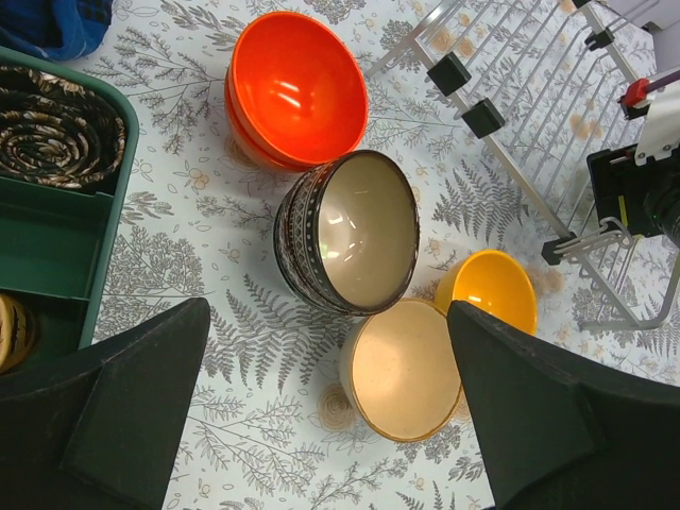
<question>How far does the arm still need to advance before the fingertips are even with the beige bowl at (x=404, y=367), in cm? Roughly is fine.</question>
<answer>Around 9 centimeters to go.</answer>
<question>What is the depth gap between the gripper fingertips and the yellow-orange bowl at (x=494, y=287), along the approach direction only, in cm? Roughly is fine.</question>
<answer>17 centimeters or so.</answer>
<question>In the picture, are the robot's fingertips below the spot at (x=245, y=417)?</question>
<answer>No.</answer>
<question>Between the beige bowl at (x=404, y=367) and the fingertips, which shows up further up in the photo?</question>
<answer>In the photo, the fingertips appear further up.</answer>
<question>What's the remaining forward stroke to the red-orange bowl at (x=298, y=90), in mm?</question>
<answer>The red-orange bowl at (x=298, y=90): 229 millimeters.</answer>
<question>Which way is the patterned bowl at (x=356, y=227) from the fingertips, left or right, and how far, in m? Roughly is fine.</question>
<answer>That's 0.02 meters to the right.</answer>
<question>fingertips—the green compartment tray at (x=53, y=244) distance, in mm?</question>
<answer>232 millimeters from the fingertips.</answer>
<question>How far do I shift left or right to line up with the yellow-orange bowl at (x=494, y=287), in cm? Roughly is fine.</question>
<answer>My estimate is 17 centimeters to the right.</answer>
